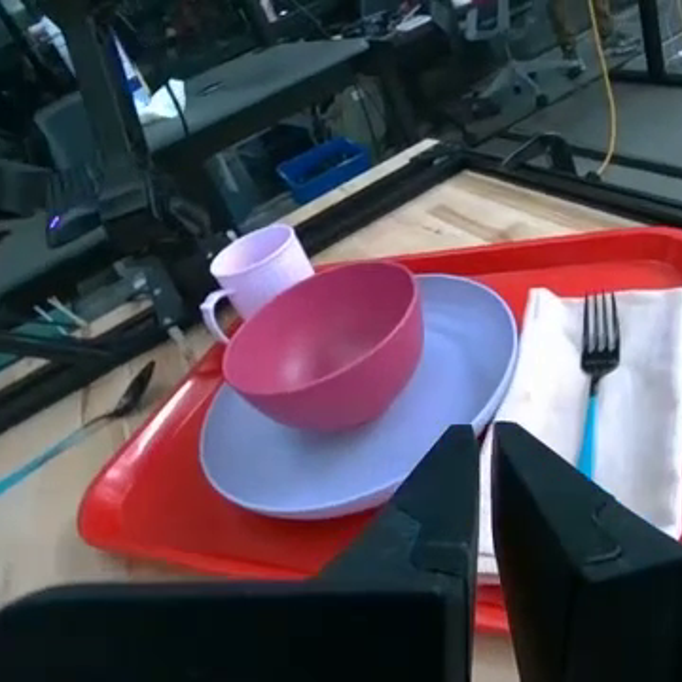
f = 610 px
Horizontally in the photo, is the path from the teal-handled spoon at column 133, row 394 to the red bowl at column 323, row 353 to the right or to the left?
Answer:
Right.
With the fork at column 601, row 313 as reference, answer right or left: where is the teal-handled spoon at column 133, row 394 in the image?
Answer:
Left.
Is the red bowl at column 323, row 353 wider than 0.06 metres across?
Answer:
Yes.
